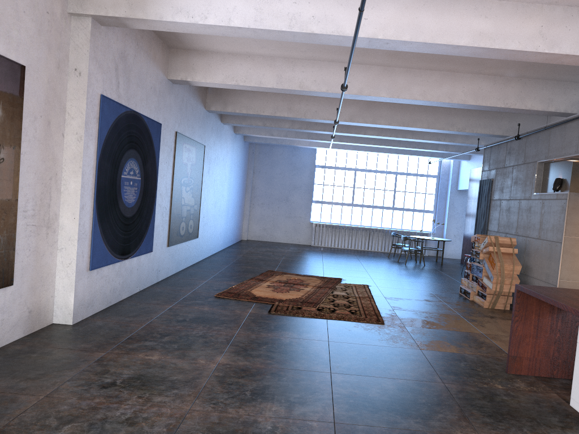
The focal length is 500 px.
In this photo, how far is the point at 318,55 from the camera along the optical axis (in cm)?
798

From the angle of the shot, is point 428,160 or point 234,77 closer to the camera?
point 234,77

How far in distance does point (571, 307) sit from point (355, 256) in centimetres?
1178

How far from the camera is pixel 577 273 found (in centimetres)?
795

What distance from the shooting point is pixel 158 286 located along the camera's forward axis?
8376 millimetres

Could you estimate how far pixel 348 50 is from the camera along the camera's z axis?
7.59 meters

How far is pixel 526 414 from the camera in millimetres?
4267

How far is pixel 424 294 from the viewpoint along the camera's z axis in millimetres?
9902

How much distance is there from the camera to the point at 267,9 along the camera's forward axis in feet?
17.8

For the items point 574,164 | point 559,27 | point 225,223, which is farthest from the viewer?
point 225,223

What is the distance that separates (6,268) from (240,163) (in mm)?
12023

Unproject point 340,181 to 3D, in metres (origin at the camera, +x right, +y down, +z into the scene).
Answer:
(1.11, -1.75, 18.67)

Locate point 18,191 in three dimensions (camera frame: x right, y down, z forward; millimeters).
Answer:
(-2839, -357, 4870)

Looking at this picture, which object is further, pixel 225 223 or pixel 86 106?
pixel 225 223

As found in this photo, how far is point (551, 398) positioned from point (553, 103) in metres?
5.38

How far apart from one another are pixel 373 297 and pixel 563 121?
4297mm

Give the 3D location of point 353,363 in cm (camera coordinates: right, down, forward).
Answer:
(44, 142, 523)

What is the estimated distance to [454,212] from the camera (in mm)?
18161

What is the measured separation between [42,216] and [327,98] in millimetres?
7183

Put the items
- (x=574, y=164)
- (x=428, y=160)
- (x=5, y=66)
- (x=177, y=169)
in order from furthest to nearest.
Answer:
1. (x=428, y=160)
2. (x=177, y=169)
3. (x=574, y=164)
4. (x=5, y=66)

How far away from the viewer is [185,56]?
8315 millimetres

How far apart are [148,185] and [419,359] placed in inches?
192

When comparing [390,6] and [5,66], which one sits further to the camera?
[390,6]
